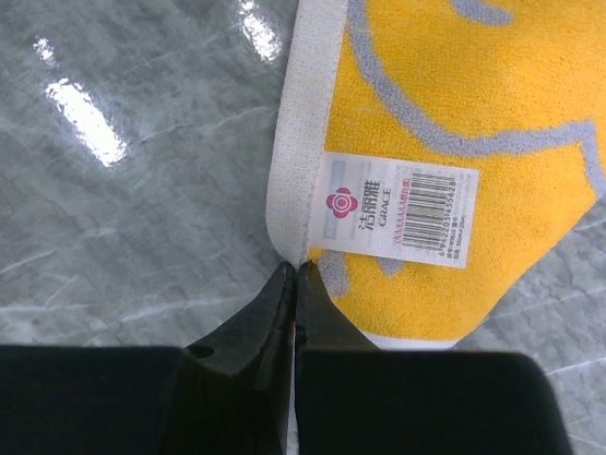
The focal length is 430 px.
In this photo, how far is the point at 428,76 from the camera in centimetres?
15.1

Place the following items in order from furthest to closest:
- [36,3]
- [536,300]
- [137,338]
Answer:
[536,300] > [137,338] > [36,3]

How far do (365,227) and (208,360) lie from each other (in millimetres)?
100

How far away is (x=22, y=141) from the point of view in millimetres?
153

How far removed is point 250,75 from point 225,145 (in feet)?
0.091

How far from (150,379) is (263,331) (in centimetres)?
5.5

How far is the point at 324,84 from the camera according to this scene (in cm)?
15.5

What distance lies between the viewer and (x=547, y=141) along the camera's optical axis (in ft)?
0.495

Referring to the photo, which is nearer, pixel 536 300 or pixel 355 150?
pixel 355 150

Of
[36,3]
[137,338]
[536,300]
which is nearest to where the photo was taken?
[36,3]

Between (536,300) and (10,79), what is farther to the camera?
(536,300)

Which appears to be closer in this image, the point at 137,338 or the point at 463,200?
the point at 463,200

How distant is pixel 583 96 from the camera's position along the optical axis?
0.149 meters

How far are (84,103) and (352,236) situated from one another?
108 mm

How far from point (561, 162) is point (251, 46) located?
0.121 metres

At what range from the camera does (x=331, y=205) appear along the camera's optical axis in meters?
0.159

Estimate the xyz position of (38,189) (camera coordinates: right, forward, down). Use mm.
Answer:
(-96, 158, -14)

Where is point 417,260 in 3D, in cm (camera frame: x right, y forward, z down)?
(4.3, 15.9, 1.2)

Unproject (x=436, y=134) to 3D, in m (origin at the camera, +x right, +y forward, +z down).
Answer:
(0.048, 0.153, -0.034)

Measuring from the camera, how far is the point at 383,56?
153mm

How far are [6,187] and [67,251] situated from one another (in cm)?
3.1

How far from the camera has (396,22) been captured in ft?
0.498

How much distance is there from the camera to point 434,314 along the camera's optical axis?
0.163 m
